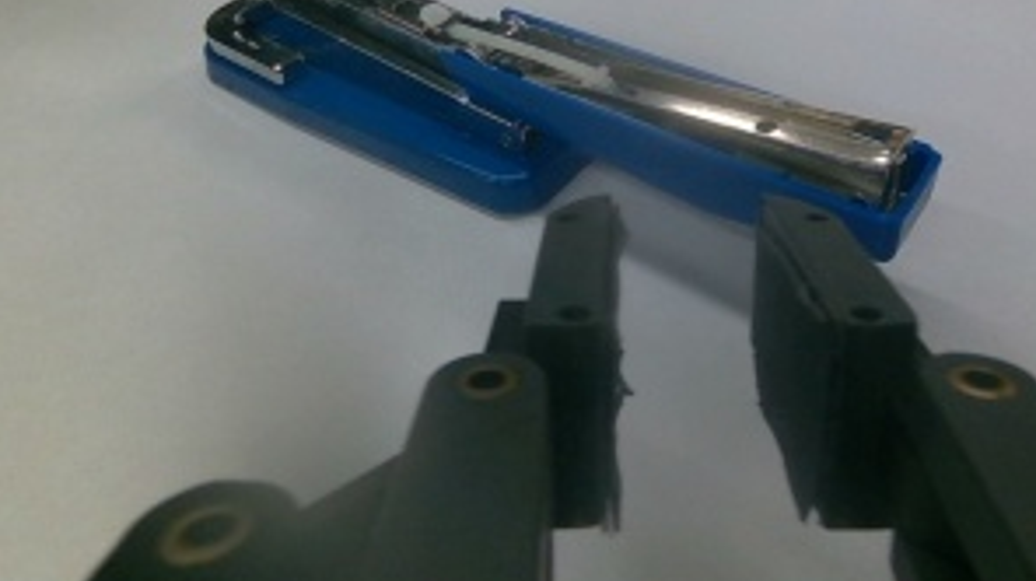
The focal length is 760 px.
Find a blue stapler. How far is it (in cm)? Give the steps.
Pixel: (481, 99)
Edges: (524, 210), (585, 31)
Size in pixels = √((585 - 524)² + (210 - 31)²) = 189 px
Physical size ≈ 4.5 cm
Distance = focal length × physical size / size in pixels = 760 × 4.5 / 189 = 18.1 cm
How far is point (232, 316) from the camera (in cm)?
16.9
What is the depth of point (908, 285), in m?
0.165
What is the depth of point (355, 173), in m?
0.201
